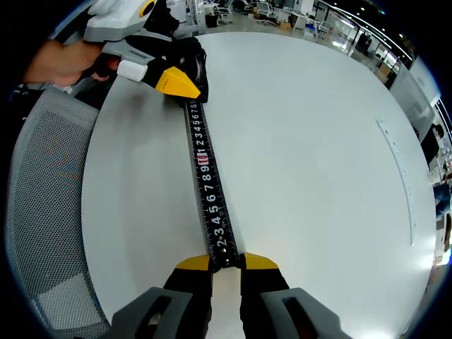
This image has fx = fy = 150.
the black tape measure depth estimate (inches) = 4
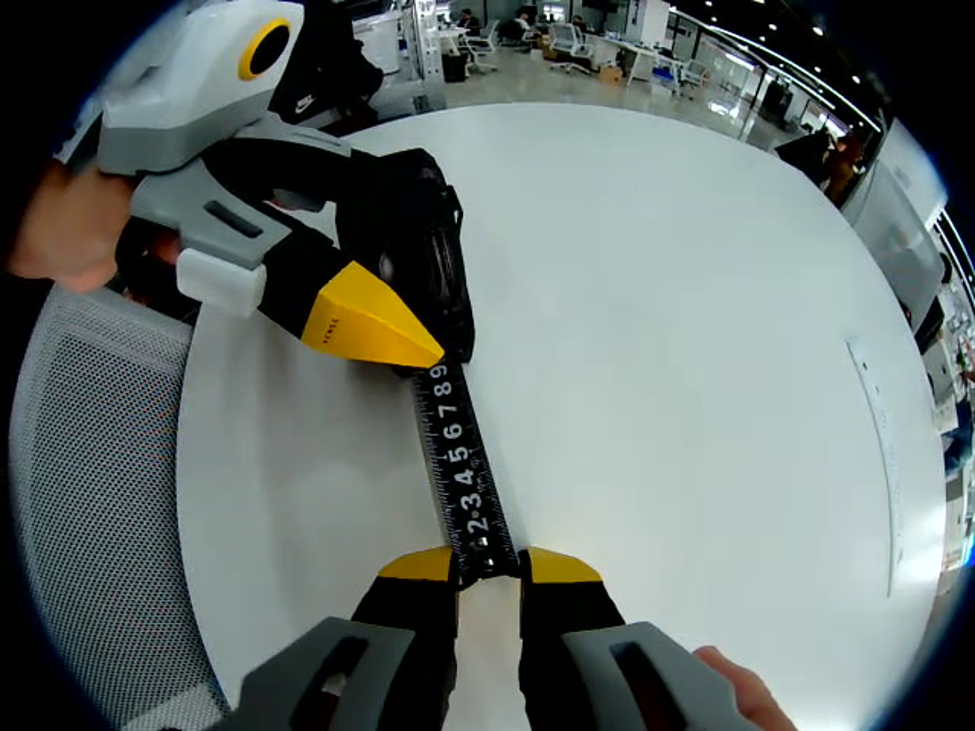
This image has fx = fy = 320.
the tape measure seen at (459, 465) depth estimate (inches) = 4
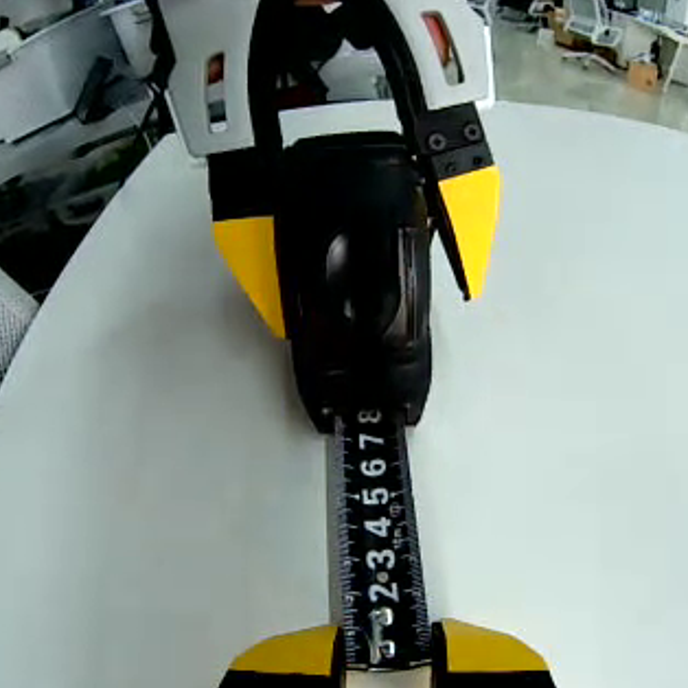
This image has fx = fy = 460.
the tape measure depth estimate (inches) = 4
